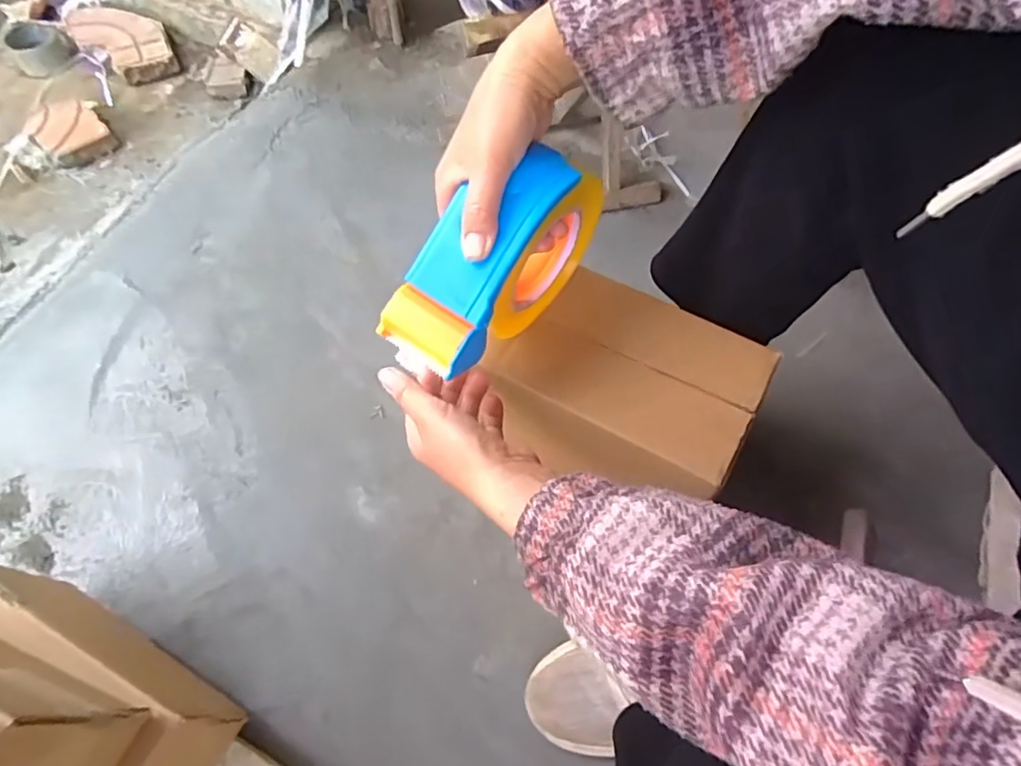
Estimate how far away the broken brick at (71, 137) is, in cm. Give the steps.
Opposite edges: (43, 106), (92, 163)
True size ≈ 11.9 cm
Size in pixels = sqrt((92 - 43)^2 + (163 - 106)^2) = 75 px
Focal length ≈ 570 px
Distance from the camera = focal length * true size / size in pixels = 570 * 11.9 / 75 = 90.4 cm
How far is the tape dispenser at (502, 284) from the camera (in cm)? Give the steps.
Opposite edges: (554, 150), (412, 371)
True size ≈ 19.1 cm
Size in pixels = sqrt((554 - 412)^2 + (371 - 150)^2) = 263 px
Distance from the camera = focal length * true size / size in pixels = 570 * 19.1 / 263 = 41.4 cm
